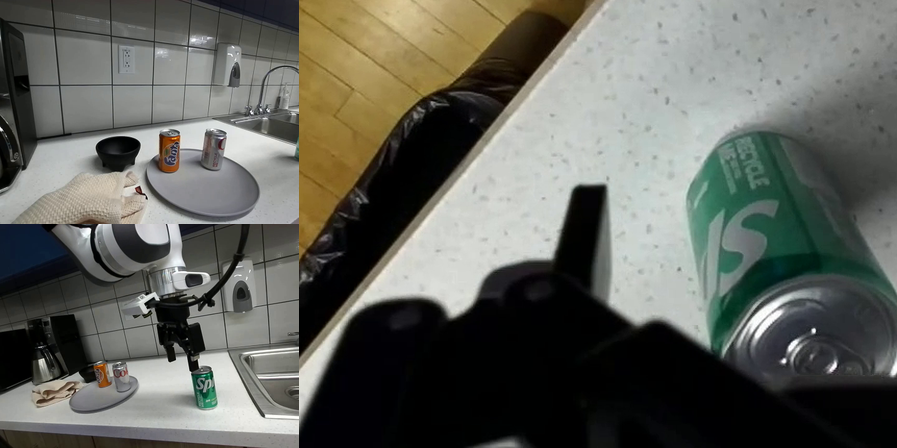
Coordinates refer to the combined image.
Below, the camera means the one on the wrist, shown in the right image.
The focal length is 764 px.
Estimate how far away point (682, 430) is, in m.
0.082
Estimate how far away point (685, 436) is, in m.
0.082
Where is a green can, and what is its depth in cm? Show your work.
Pixel: (778, 216)
Opposite edges: (697, 276), (866, 243)
Size in the image = sqrt((866 - 697)^2 + (276 - 243)^2) = 172 px
Real size: about 5.3 cm
Depth = focal length * real size / size in the image = 764 * 5.3 / 172 = 23.5 cm
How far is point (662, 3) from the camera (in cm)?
27.8
